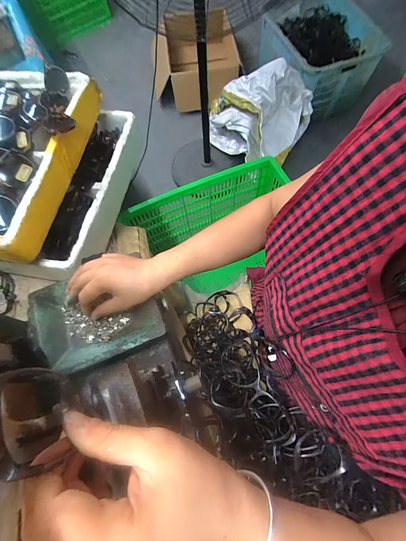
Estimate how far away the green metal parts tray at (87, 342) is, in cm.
40.4
